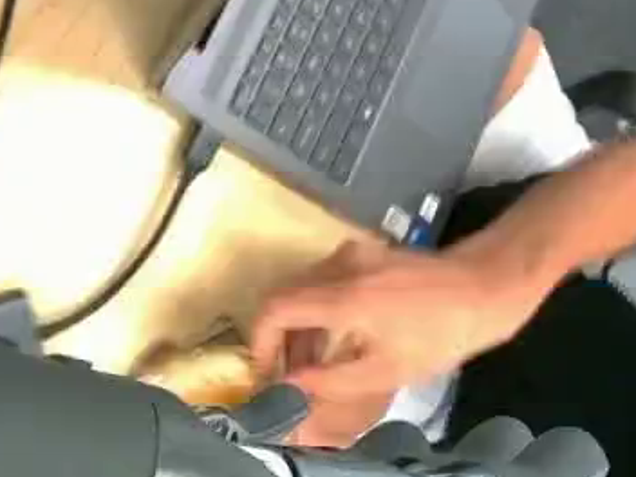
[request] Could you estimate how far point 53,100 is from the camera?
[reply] Point 53,100 sits 42.4 cm from the camera.
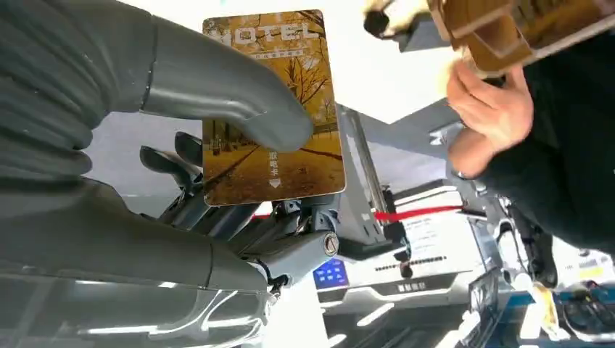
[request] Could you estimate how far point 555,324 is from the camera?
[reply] Point 555,324 sits 166.2 cm from the camera.
